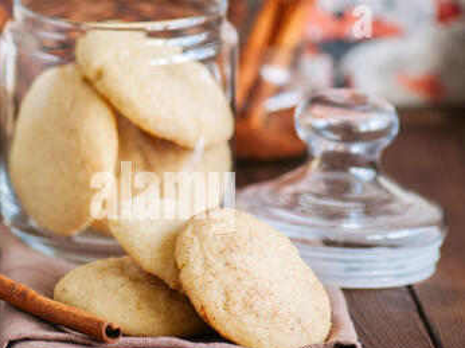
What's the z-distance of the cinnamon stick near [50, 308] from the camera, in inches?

25.4 in

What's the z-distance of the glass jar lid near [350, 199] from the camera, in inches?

29.0 in

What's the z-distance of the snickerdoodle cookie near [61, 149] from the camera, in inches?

28.2 in

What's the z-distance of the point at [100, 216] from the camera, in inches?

28.3 in

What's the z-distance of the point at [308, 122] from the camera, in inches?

29.0 in

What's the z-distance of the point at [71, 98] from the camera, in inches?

28.0 in

